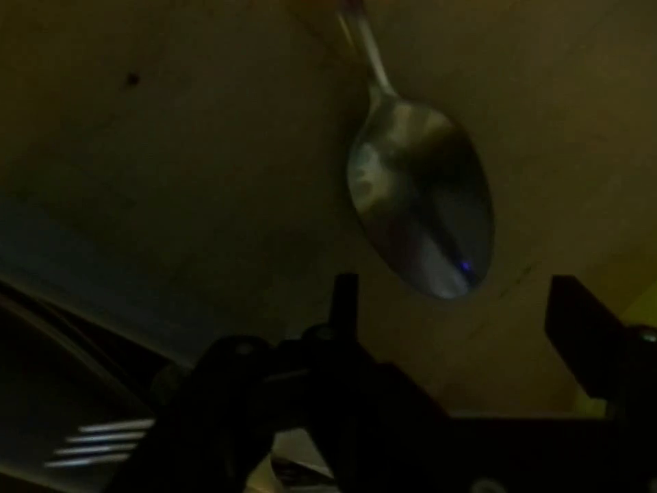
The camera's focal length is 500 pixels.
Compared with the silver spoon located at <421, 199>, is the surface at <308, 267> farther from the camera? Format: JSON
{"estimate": true}
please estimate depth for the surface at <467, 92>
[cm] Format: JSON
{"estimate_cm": 14.9}
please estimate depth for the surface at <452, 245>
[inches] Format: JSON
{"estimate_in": 6.1}
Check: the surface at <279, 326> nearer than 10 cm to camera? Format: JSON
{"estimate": false}
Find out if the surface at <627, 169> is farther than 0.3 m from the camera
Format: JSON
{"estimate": false}
